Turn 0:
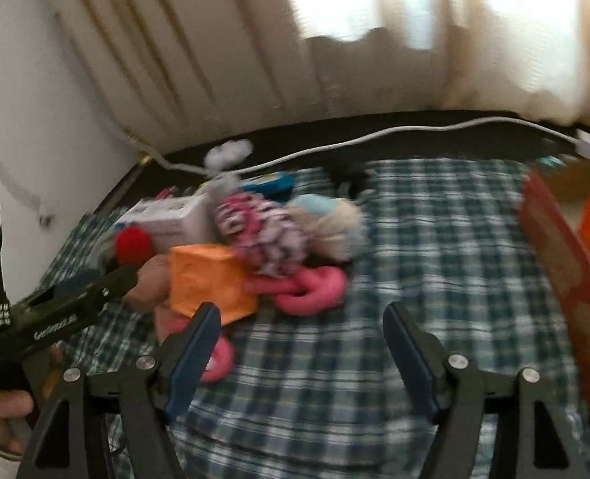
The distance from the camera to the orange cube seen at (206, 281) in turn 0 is 19.4 cm.
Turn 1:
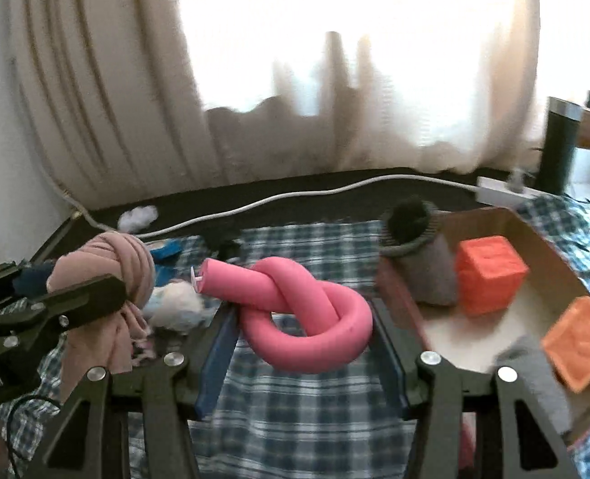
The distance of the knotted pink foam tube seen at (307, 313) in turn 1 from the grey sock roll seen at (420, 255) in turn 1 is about 12.8 cm.
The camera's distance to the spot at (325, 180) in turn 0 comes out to 34.1 cm.
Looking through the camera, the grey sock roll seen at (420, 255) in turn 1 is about 19.5 cm away.
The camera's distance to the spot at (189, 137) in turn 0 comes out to 55.7 cm.
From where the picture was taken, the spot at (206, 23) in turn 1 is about 33.2 cm away.
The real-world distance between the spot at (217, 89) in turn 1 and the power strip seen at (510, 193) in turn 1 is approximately 51.2 cm.
